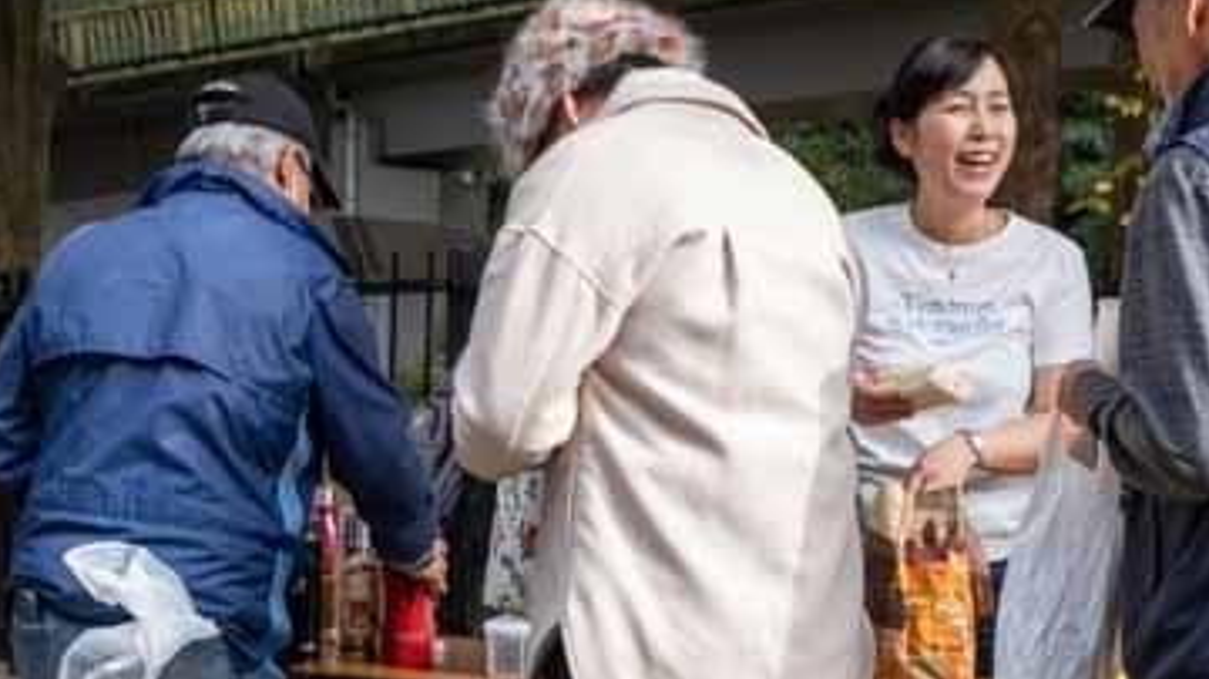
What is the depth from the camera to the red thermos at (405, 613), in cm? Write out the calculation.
Edges: (410, 575), (408, 669)
Physical size across the view ≈ 18.2 cm
Size in pixels = √((410 − 408)² + (669 − 575)²) = 94 px
Focal length ≈ 1960 px
Depth = focal length × physical size / size in pixels = 1960 × 18.2 / 94 = 379.5 cm
